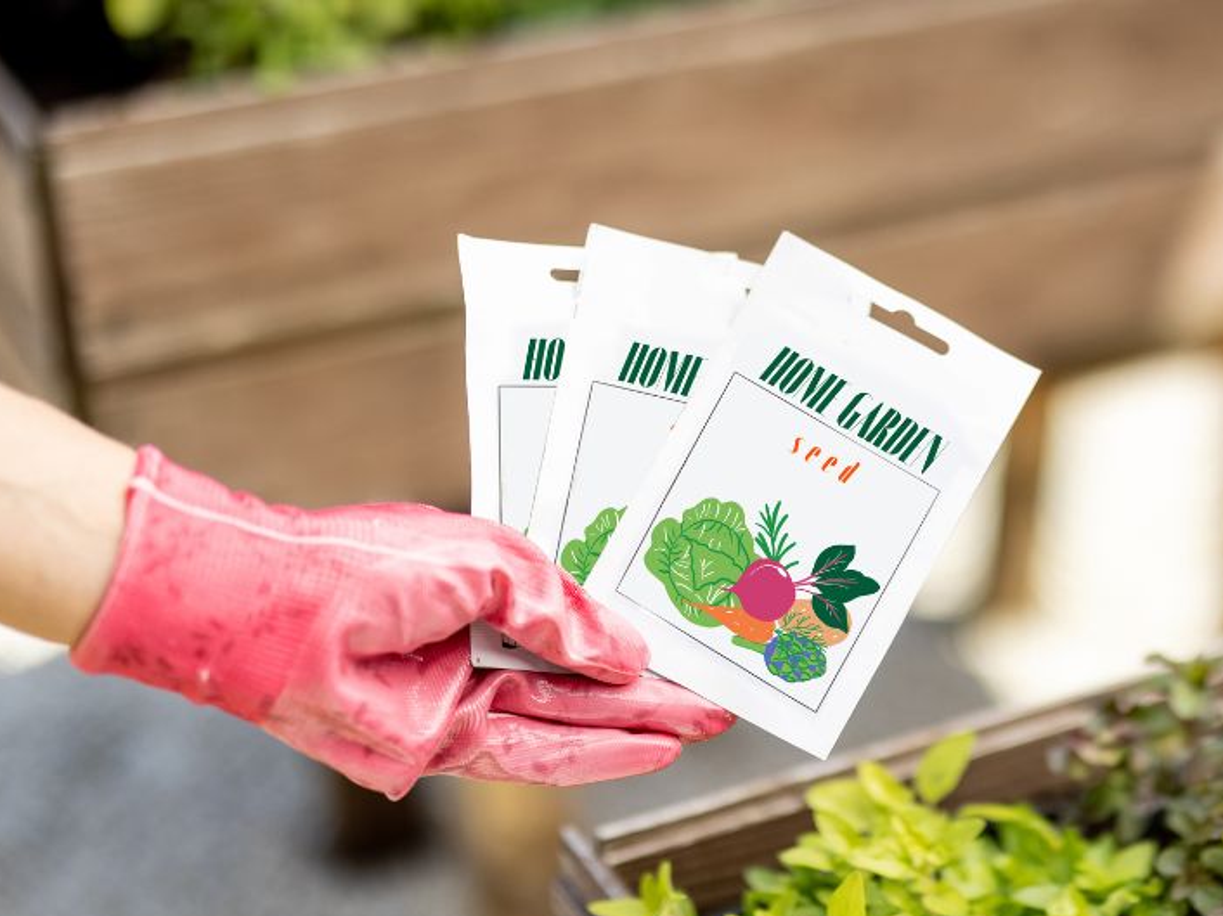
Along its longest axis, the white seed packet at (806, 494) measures 152 millimeters.
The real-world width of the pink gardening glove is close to 89 millimeters.
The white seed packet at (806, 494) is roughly 99 millimeters across.
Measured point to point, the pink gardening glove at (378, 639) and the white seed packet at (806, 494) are 155 millimeters apart.
